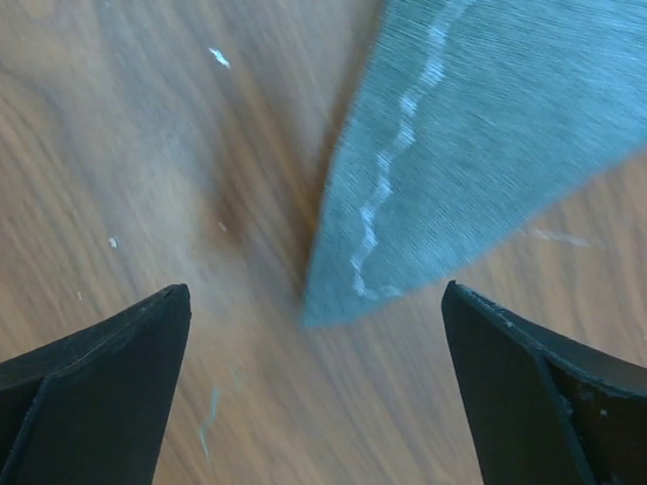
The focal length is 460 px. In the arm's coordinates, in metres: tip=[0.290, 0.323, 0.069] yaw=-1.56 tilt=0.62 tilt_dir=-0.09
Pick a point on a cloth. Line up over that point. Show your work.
Cloth: pixel (525, 67)
Where the gripper would land: (309, 261)
Gap right in the image ≈ 0.062 m
Gap up in the image ≈ 0.070 m
Image right, in the arm's axes = (cos(yaw), sin(yaw)) = (cos(-1.56), sin(-1.56)) = (0.011, -1.000)
Image up, in the arm's axes = (-sin(yaw), cos(yaw)) = (1.000, 0.011)
Move = gap right * image right + gap up * image up = 0.062 * (0.011, -1.000) + 0.070 * (1.000, 0.011) = (0.071, -0.061) m
Target = tip + move = (0.290, 0.323) + (0.071, -0.061) = (0.361, 0.262) m
Length of the move = sqrt(0.071^2 + (-0.061)^2) = 0.094 m
Lined up before moving (within 0.02 m)? 0.094 >= 0.02, so no
